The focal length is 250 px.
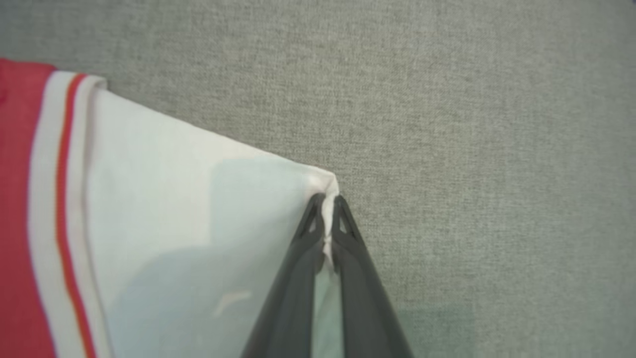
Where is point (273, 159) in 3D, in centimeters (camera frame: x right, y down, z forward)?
(-1.7, -0.7, 9.4)

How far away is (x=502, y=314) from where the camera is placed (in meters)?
0.108

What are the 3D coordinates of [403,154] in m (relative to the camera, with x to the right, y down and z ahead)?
(0.036, -0.010, 0.102)

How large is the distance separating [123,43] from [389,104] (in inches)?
4.08

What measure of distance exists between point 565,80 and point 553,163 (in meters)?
0.047

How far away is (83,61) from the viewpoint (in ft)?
0.273

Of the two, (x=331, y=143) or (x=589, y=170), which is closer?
(x=331, y=143)

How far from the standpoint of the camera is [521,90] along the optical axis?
117 millimetres

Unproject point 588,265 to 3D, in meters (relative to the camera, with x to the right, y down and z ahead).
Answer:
(0.144, 0.047, 0.122)

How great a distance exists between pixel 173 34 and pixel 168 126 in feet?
0.116

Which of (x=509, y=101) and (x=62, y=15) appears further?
(x=509, y=101)

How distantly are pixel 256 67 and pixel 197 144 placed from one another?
3.7cm

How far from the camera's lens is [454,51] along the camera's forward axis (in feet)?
0.362

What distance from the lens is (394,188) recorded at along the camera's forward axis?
0.329 feet

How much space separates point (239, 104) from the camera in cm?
9.1

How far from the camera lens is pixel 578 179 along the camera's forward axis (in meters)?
0.122

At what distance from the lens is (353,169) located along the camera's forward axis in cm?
9.7

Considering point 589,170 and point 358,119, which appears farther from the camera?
point 589,170

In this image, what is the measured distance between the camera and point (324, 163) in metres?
0.095

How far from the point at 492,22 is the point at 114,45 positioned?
0.165m
